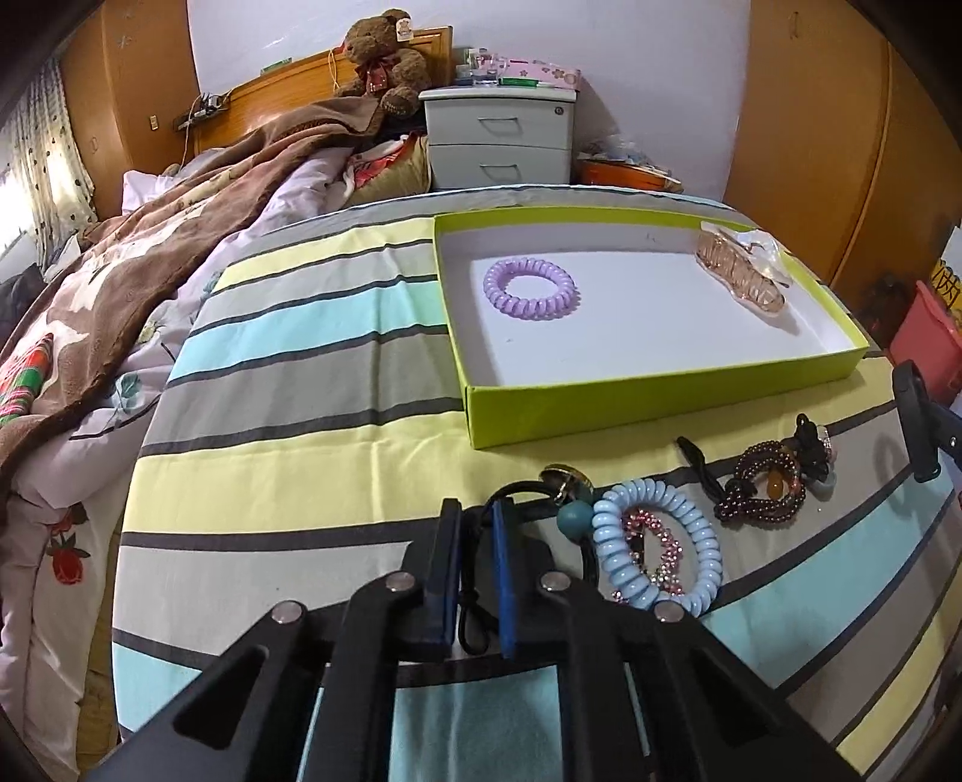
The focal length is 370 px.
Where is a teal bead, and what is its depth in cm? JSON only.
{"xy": [576, 514], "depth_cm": 12.0}
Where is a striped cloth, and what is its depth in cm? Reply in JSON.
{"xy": [305, 441], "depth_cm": 15.0}
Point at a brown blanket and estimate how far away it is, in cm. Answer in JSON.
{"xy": [238, 183], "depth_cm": 63.3}
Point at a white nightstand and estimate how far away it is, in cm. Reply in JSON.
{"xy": [489, 136], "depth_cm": 77.1}
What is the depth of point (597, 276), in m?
0.21
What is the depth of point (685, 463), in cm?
13.7
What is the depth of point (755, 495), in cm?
12.2
